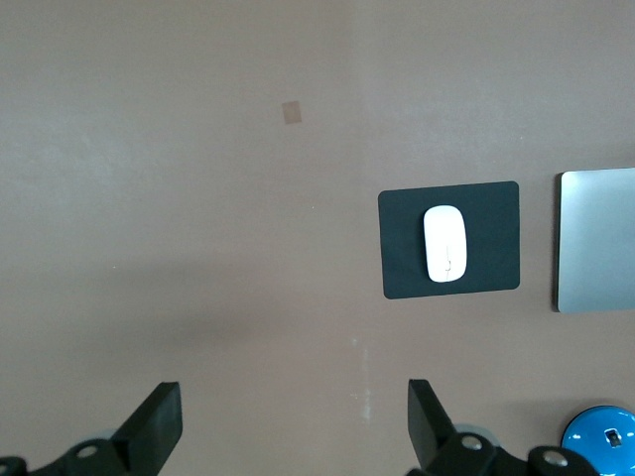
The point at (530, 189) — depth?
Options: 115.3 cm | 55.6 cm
55.6 cm
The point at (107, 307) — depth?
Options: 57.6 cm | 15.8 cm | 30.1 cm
57.6 cm
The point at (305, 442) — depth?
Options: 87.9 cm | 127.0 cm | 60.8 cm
60.8 cm
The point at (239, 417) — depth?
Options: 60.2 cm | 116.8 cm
60.2 cm
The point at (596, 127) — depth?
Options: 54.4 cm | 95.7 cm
54.4 cm
